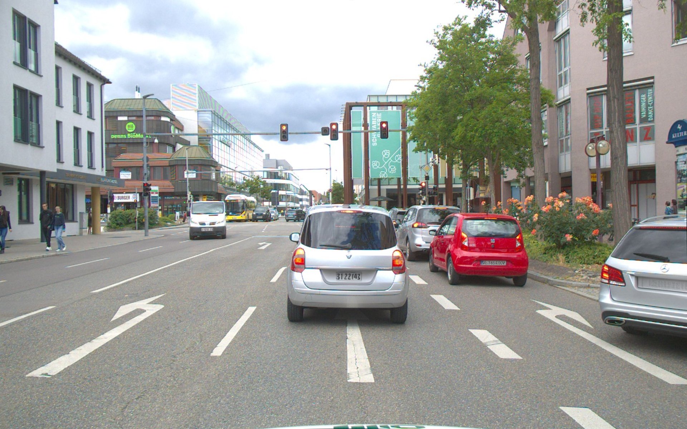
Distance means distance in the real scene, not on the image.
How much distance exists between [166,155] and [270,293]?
67967 millimetres

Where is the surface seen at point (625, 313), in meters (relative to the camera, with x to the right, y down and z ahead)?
(3.15, 1.12, 6.58)

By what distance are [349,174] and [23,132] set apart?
42148 millimetres

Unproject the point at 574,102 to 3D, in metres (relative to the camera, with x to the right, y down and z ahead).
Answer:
(11.95, -5.48, 30.70)

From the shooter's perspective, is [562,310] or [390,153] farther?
[390,153]

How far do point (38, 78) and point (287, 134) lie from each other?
1370 cm

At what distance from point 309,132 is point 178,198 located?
42.8 m

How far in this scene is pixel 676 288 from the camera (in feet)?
20.5

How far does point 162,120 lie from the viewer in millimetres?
79054

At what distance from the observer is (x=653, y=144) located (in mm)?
28009

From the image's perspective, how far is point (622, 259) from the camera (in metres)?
6.78

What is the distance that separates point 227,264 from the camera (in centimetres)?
1555

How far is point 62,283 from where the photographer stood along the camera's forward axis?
12.0 metres

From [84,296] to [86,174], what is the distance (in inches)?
1234

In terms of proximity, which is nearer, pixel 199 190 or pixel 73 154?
pixel 73 154

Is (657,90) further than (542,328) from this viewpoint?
Yes

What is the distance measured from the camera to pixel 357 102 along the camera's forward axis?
65269 millimetres

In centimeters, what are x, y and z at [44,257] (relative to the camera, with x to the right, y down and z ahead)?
(-1086, 160, 2056)

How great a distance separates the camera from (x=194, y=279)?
12.1 m

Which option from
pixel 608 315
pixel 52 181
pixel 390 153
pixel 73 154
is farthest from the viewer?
pixel 390 153

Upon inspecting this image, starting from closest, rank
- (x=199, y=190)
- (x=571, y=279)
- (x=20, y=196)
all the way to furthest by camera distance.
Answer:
(x=571, y=279) → (x=20, y=196) → (x=199, y=190)

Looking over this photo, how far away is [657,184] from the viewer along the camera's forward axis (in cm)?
2766

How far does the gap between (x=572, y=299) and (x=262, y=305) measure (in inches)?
216
